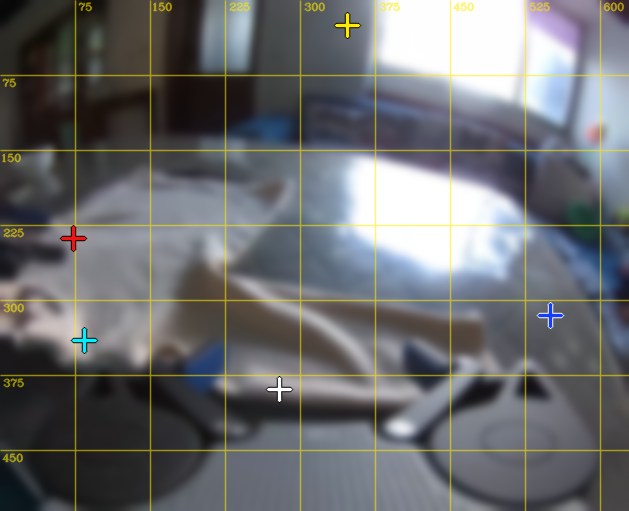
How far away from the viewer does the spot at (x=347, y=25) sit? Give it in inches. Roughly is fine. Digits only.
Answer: 55
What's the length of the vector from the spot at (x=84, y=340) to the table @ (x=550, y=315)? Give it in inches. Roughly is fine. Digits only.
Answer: 17
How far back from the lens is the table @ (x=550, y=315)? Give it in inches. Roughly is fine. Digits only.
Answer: 9
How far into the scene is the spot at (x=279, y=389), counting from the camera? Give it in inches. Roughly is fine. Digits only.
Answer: 6
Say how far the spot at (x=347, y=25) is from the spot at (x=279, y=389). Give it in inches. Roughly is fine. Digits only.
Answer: 84
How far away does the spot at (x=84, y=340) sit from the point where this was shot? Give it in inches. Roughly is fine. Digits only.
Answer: 6
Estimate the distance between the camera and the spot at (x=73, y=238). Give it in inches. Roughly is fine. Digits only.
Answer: 10
